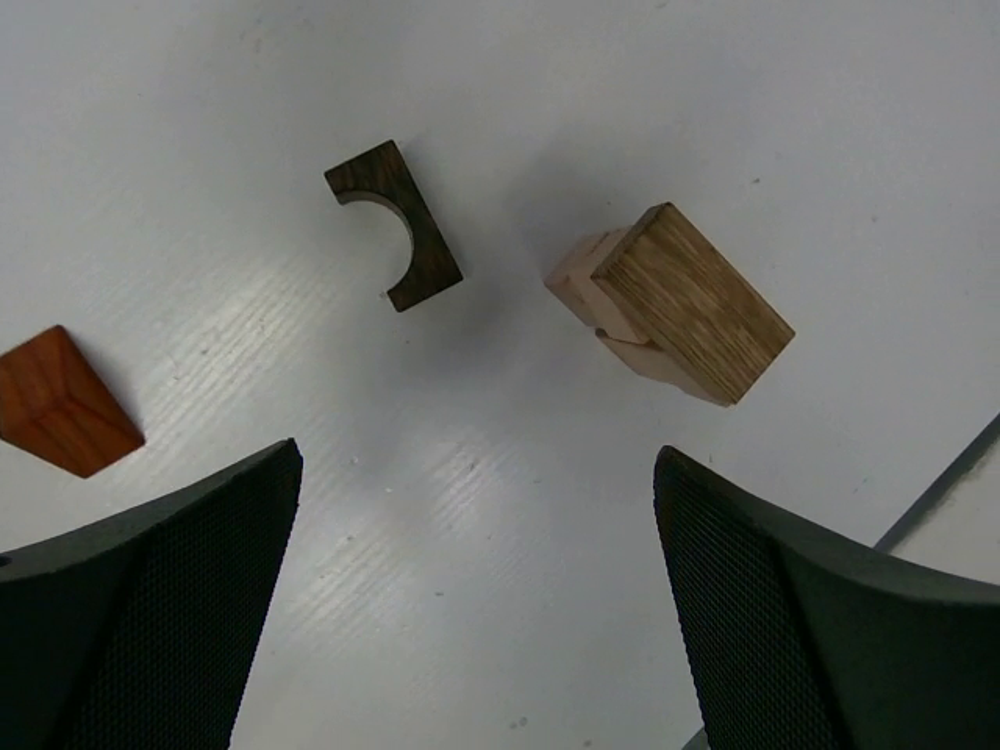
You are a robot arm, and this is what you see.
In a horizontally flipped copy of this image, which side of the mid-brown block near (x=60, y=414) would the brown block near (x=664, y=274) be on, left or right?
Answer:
left
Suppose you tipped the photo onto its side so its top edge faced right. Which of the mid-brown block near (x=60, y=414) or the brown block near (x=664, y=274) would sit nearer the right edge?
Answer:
the brown block
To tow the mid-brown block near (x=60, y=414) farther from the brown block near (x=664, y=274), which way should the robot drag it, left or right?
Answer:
left
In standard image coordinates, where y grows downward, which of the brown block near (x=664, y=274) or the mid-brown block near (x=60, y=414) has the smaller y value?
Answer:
the brown block
